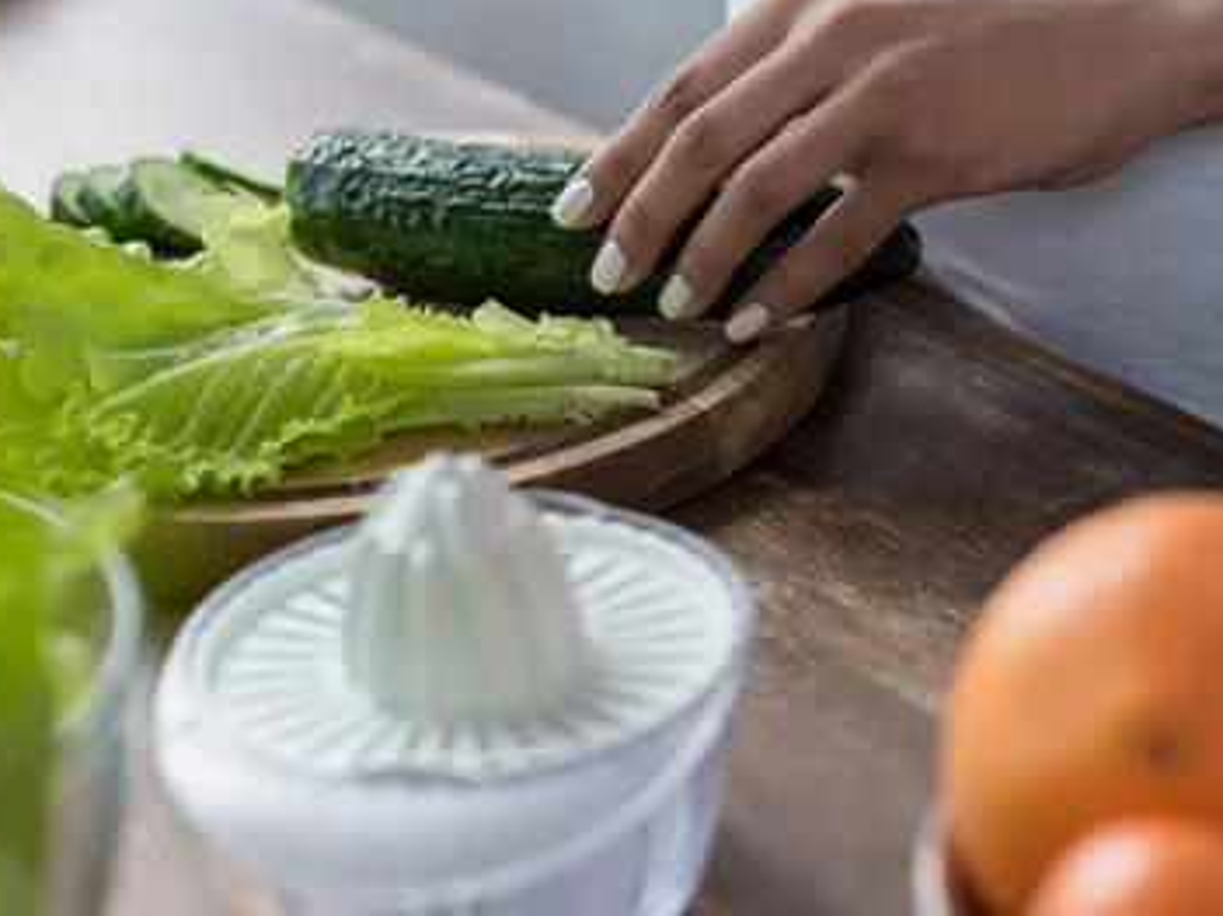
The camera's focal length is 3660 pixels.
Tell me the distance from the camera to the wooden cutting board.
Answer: ~103.8 cm.
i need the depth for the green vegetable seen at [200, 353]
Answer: ~106.7 cm.
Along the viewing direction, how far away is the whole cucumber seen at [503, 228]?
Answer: ~110.5 cm.
